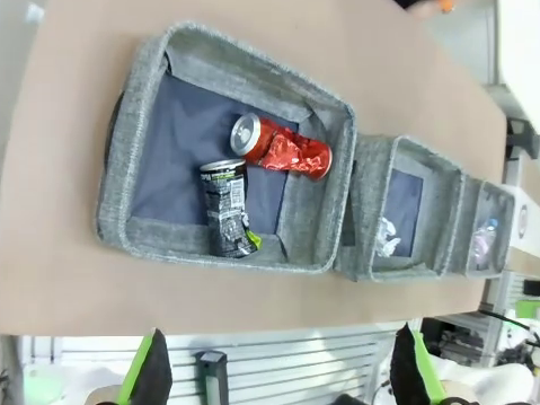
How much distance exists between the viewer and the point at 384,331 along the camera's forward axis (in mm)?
1020

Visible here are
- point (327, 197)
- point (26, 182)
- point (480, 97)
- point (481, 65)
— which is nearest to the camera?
point (26, 182)

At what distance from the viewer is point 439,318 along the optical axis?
6.981 feet

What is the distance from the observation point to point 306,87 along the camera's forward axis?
0.466m

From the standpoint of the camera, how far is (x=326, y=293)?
2.072 feet

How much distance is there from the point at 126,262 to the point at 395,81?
55.3cm

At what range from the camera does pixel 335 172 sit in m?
0.529

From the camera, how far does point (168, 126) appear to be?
432 mm

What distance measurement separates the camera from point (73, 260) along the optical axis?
1.252 ft

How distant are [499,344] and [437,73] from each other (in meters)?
1.557

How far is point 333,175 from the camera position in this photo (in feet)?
1.740

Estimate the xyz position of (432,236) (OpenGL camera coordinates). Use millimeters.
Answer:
(326, -64, -775)

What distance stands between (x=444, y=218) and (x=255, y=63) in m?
0.525

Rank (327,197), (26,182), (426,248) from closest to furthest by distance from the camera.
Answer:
(26,182) < (327,197) < (426,248)

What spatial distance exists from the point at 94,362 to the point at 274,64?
47.4 centimetres

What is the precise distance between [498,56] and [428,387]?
1361 mm

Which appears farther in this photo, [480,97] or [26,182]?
[480,97]

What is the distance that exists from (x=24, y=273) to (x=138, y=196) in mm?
144

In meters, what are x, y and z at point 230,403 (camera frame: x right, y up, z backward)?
(-0.074, -0.380, -0.710)

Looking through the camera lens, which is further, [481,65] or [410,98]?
[481,65]

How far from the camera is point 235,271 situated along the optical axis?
0.515 metres

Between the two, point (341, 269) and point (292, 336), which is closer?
point (341, 269)

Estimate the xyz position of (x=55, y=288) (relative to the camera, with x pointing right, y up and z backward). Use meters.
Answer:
(-0.218, -0.084, -0.370)
